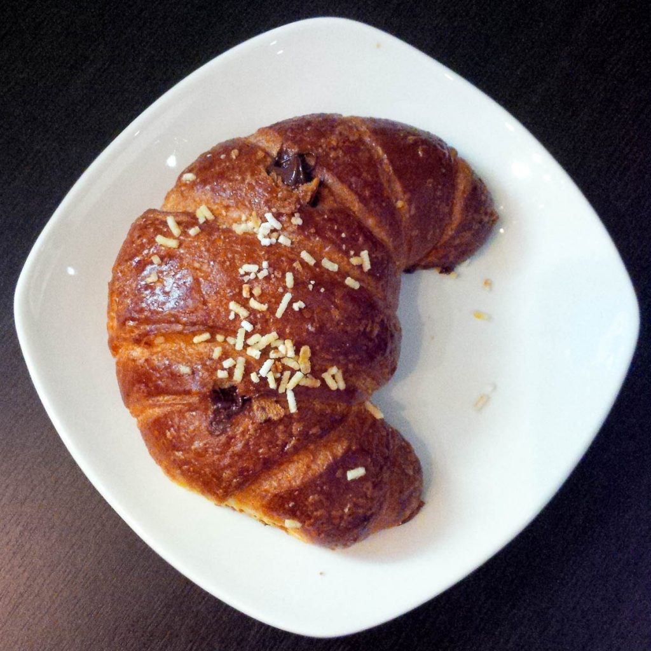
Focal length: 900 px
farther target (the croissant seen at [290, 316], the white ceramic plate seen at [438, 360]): the white ceramic plate
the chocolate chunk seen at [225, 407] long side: 0.6in
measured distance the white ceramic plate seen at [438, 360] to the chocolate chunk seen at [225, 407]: 3.3in
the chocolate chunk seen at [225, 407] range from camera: 10.1in
